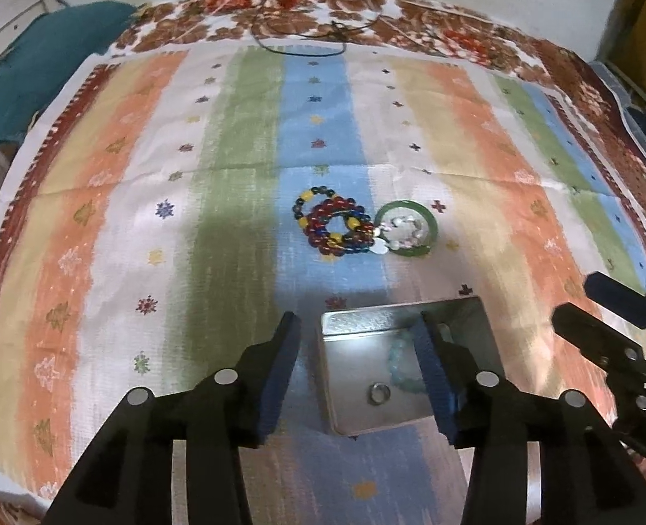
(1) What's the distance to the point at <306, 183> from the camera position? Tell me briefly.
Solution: Approximately 36.1 centimetres.
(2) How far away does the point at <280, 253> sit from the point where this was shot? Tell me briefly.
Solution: Depth: 31.3 centimetres.
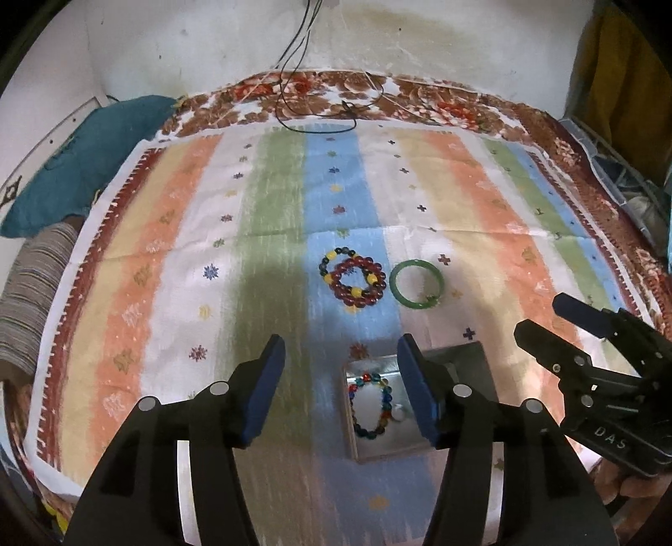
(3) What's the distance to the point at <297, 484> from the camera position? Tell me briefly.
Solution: Approximately 18.8 centimetres.
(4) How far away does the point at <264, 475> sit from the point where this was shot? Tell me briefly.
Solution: Depth: 19.0 centimetres.
